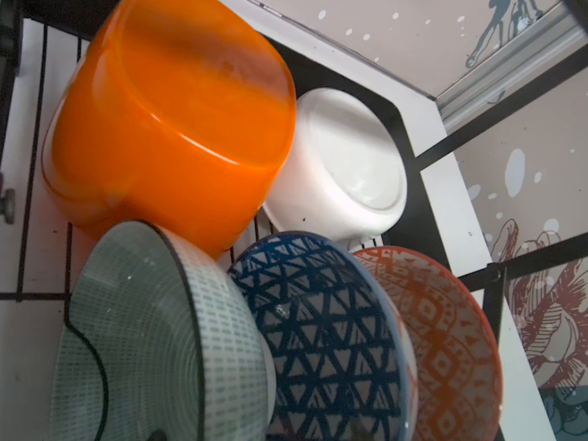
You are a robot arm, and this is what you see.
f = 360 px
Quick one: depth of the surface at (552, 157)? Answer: 20.9in.
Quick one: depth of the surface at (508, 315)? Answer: 18.1in.
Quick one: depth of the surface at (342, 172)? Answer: 8.9in.
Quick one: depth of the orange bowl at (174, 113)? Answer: 5.0in.
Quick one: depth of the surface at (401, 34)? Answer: 20.3in.
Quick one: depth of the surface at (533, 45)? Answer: 21.6in.
